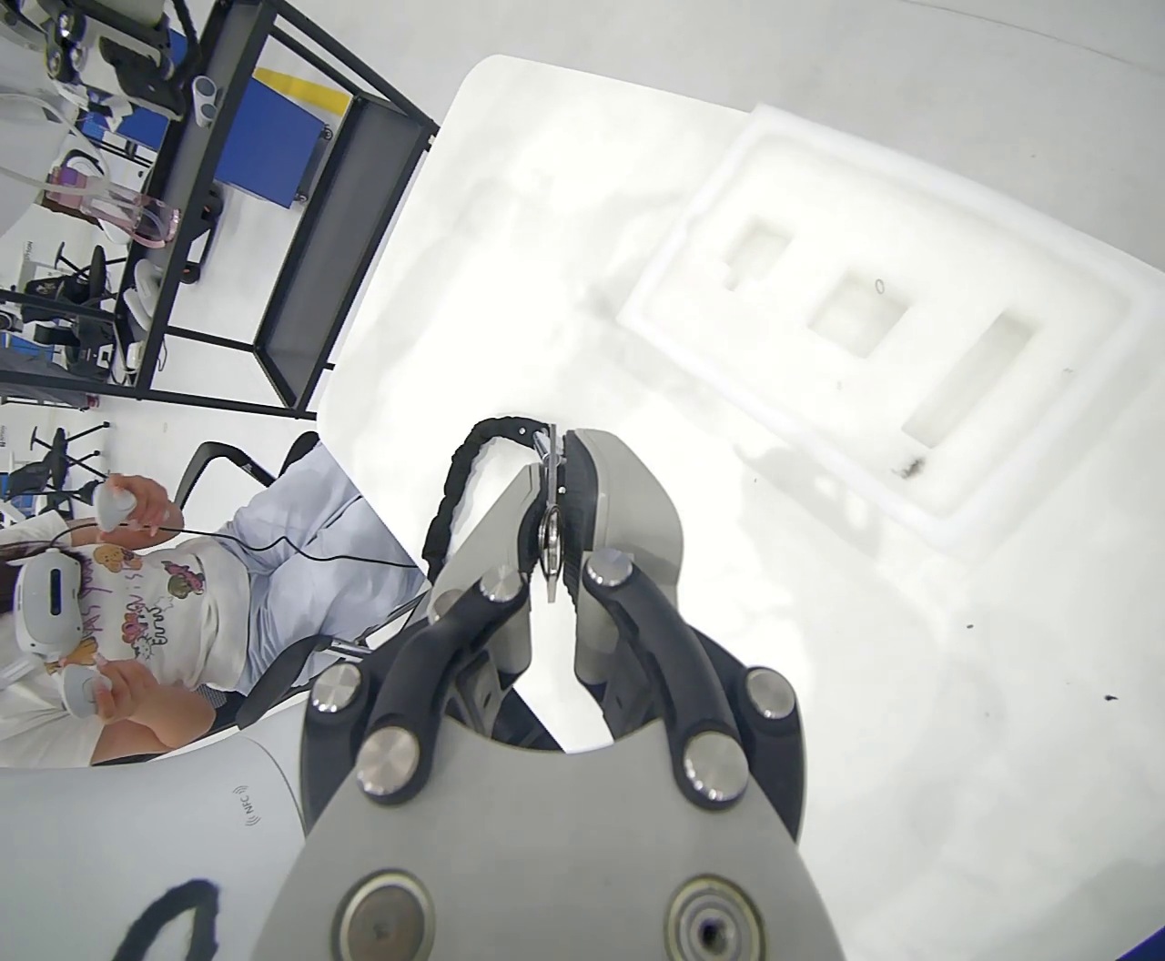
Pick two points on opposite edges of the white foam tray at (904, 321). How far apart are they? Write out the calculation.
True span ≈ 21.0 cm
Edge pixels: (795, 445), (978, 186)
Span in the image = √((978 − 795)² + (445 − 186)²) = 317 px
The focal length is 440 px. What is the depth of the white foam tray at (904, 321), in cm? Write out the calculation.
Distance from the camera = focal length × true span ÷ span in the image = 440 × 21.0 ÷ 317 = 29.1 cm
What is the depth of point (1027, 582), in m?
0.271
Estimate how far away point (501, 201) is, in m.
0.521
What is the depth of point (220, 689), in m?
0.809
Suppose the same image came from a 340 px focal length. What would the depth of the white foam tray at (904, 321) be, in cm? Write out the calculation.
Distance from the camera = focal length × true span ÷ span in the image = 340 × 21.0 ÷ 317 = 22.5 cm
